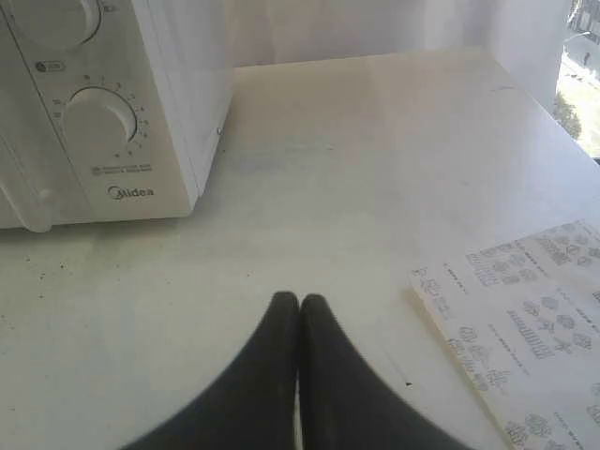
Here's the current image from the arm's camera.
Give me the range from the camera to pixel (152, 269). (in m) 0.386 metres
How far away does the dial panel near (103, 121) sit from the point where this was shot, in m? 0.322 metres
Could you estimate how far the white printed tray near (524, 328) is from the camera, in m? 0.305 metres
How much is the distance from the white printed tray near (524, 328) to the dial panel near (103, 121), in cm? 31.5 centimetres
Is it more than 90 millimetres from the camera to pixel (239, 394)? no
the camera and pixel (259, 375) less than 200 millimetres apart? yes
